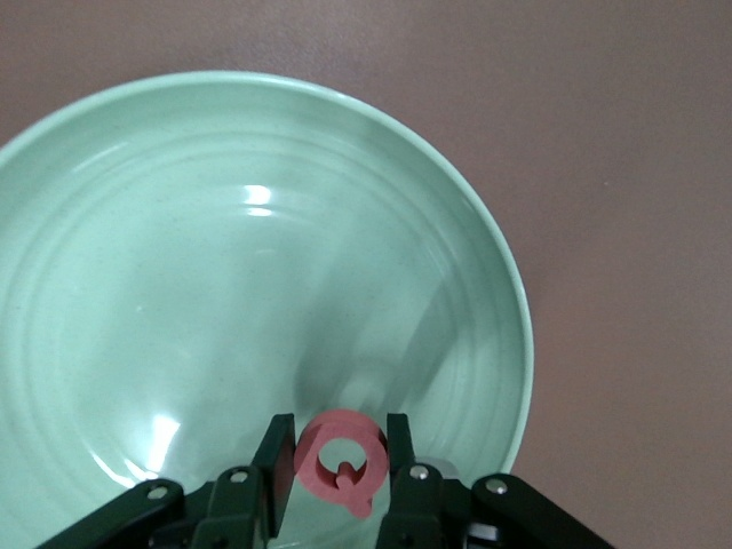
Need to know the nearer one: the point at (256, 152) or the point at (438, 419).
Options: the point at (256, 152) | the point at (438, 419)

the point at (256, 152)

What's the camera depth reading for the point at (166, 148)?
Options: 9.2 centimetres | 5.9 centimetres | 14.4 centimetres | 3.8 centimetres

14.4 centimetres

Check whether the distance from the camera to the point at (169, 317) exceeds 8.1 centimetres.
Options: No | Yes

Yes

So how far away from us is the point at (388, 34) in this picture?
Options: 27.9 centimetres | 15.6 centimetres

15.6 centimetres

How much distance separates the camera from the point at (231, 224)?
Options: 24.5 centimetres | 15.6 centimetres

15.6 centimetres

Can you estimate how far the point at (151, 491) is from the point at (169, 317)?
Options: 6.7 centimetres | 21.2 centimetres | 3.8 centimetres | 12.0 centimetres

6.7 centimetres

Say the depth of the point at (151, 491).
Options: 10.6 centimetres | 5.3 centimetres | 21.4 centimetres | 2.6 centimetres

10.6 centimetres

